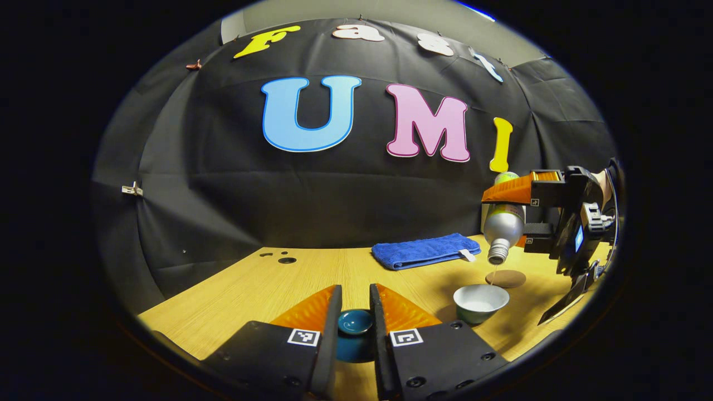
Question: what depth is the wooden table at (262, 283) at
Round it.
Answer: roughly 31cm

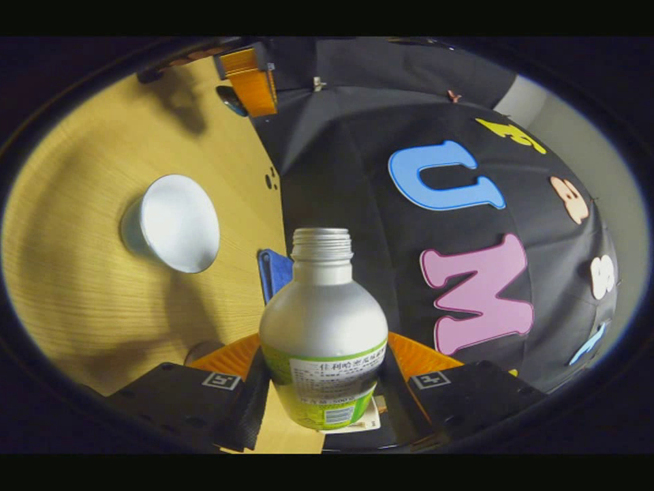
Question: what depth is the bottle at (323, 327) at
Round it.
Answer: roughly 8cm

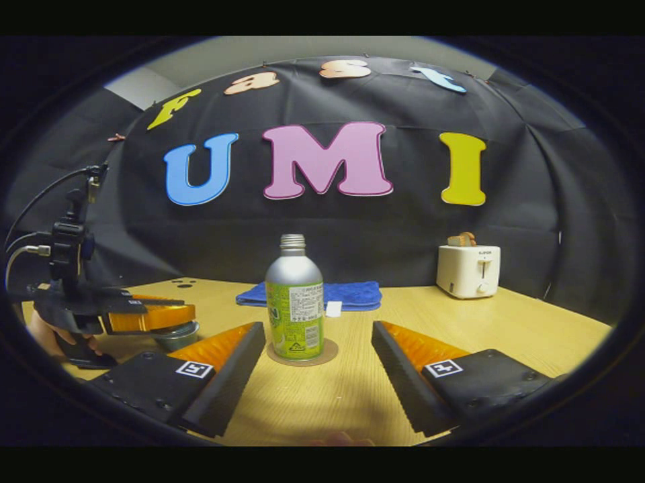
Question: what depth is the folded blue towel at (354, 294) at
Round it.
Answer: roughly 50cm

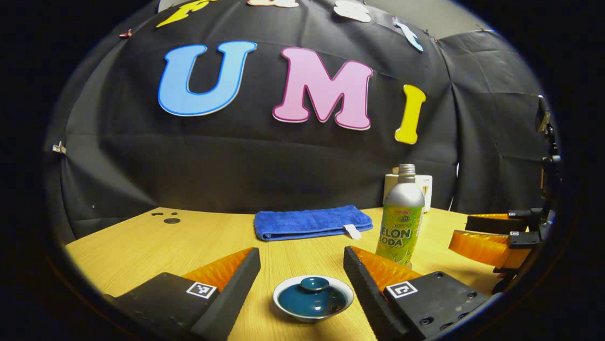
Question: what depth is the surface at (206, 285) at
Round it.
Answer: roughly 6cm

